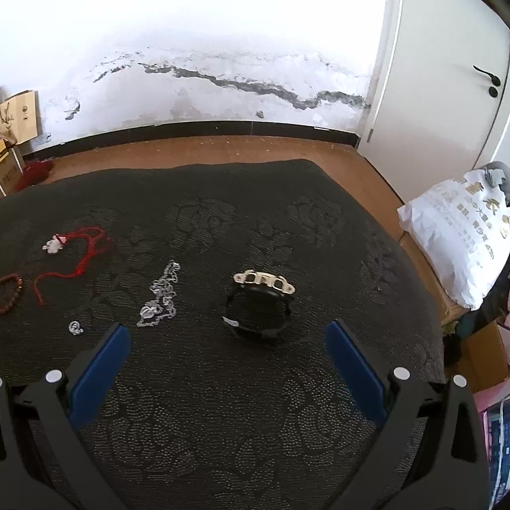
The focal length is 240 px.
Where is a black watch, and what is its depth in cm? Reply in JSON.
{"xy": [259, 306], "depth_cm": 20.7}
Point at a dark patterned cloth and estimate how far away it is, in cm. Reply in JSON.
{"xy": [228, 412], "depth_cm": 17.1}
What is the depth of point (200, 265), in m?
0.262
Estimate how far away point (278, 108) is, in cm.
129.9
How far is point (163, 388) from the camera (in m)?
0.180
